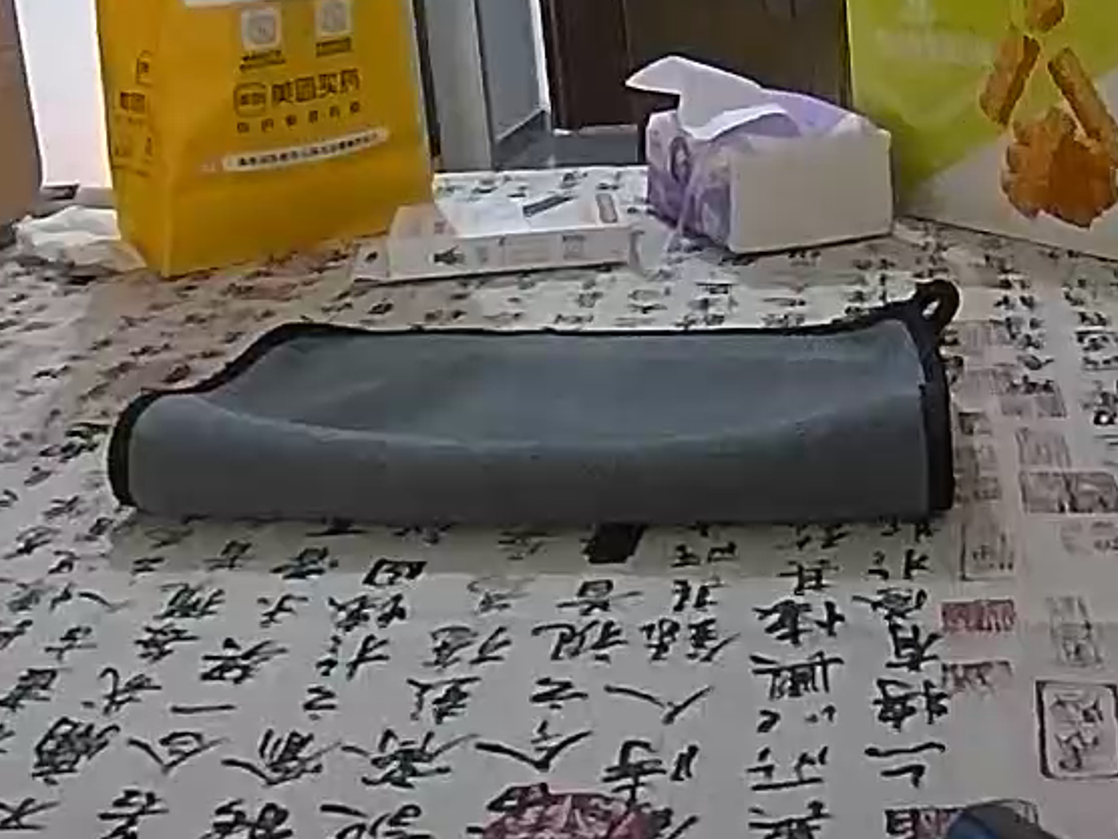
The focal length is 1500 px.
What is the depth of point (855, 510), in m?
0.47
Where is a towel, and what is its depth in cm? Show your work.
Position in the image: (541, 447)
Endpoints: (108, 449), (949, 400)
Size in the image = √((949 − 108)² + (449 − 400)²) = 842 px
True size ≈ 29.2 cm
Depth = focal length × true size / size in the image = 1500 × 29.2 / 842 = 52.0 cm
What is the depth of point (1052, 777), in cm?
33.5
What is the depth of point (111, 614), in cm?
47.1
